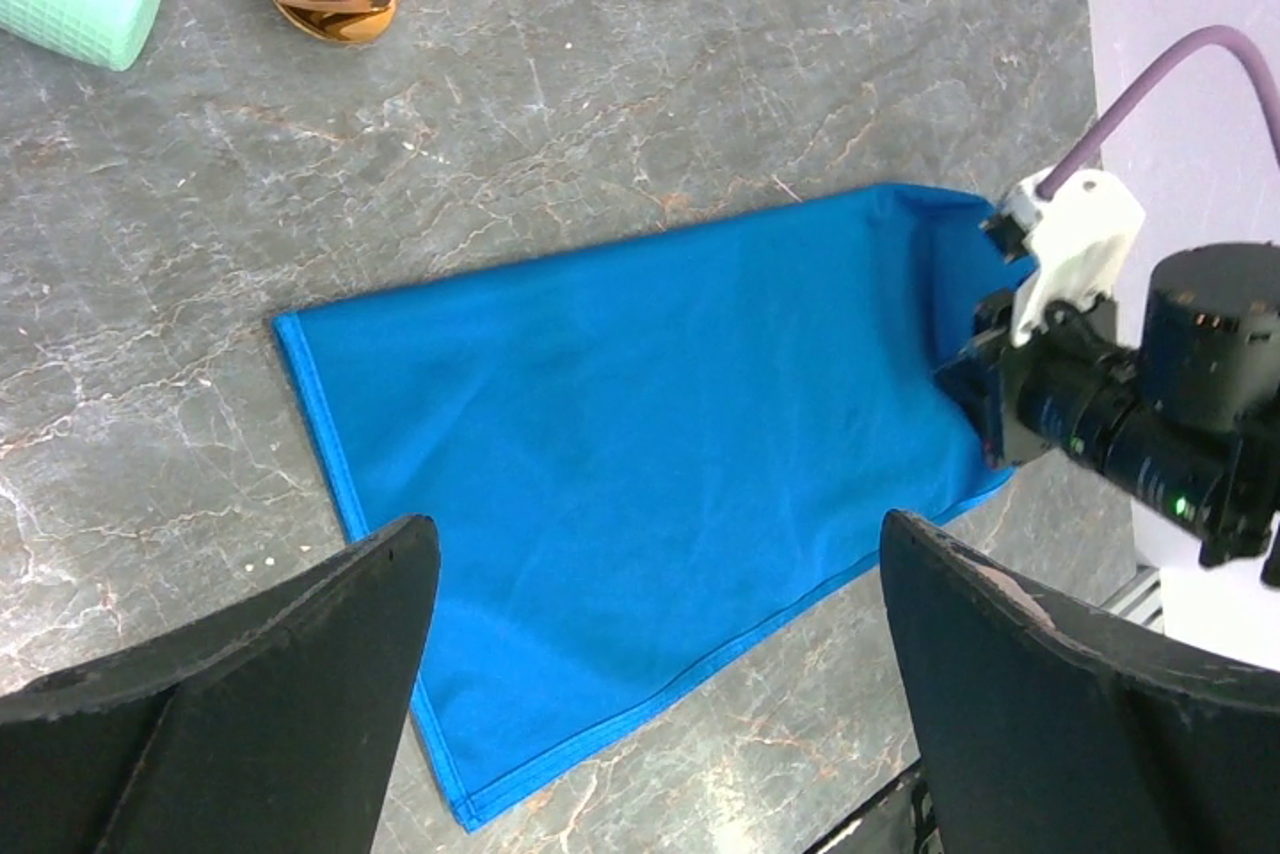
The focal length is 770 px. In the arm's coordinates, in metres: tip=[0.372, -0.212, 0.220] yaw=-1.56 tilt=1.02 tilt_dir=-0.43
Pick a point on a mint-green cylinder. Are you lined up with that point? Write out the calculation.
Mint-green cylinder: pixel (79, 34)
Spot straight below the gripper: (375, 472)
Error right in the image ≈ -0.097 m
Error up in the image ≈ 0.139 m
Image right, in the arm's axes = (cos(yaw), sin(yaw)) = (cos(-1.56), sin(-1.56)) = (0.011, -1.000)
Image up, in the arm's axes = (-sin(yaw), cos(yaw)) = (1.000, 0.011)
Move = error right · image right + error up · image up = -0.097 · (0.011, -1.000) + 0.139 · (1.000, 0.011) = (0.138, 0.099) m
Goal = tip + move = (0.372, -0.212) + (0.138, 0.099) = (0.510, -0.113) m
Length of the move = √(0.138² + 0.099²) = 0.170 m
Lined up (within 0.02 m)? 0.170 ≥ 0.02, so no
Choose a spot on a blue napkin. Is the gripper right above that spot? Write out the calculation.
Blue napkin: pixel (649, 408)
Spot straight below the gripper: (375, 472)
Error right in the image ≈ 0.136 m
Error up in the image ≈ 0.028 m
Image right, in the arm's axes = (cos(yaw), sin(yaw)) = (cos(-1.56), sin(-1.56)) = (0.011, -1.000)
Image up, in the arm's axes = (-sin(yaw), cos(yaw)) = (1.000, 0.011)
Move = error right · image right + error up · image up = 0.136 · (0.011, -1.000) + 0.028 · (1.000, 0.011) = (0.029, -0.136) m
Goal = tip + move = (0.372, -0.212) + (0.029, -0.136) = (0.401, -0.348) m
Length of the move = √(0.029² + (-0.136)²) = 0.139 m
Lined up (within 0.02 m)? 0.139 ≥ 0.02, so no
